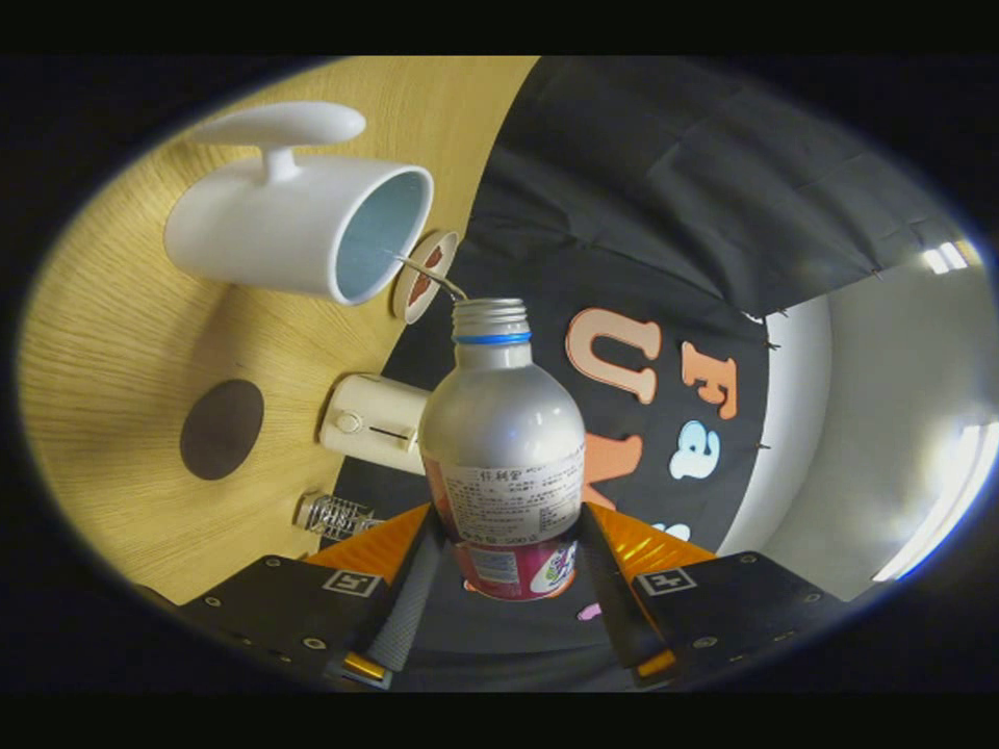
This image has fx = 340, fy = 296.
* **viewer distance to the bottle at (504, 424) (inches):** 4
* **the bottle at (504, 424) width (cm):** 6
